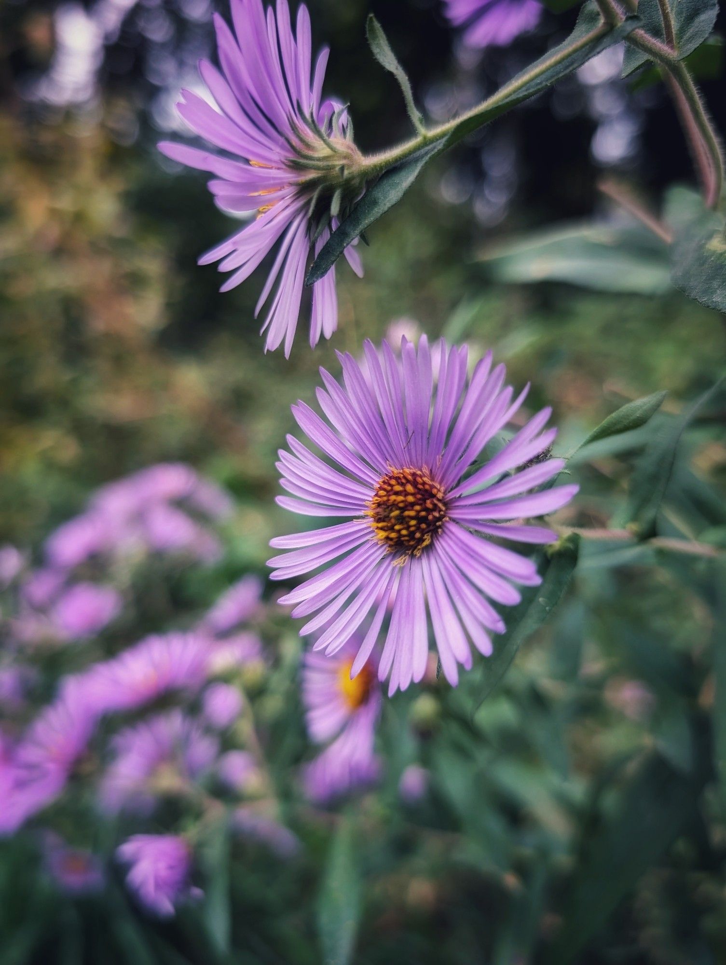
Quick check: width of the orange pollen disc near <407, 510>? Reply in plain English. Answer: Probably around 10 millimetres.
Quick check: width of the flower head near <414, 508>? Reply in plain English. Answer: Probably around 40 millimetres.
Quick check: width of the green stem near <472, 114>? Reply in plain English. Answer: Probably around 2 millimetres.
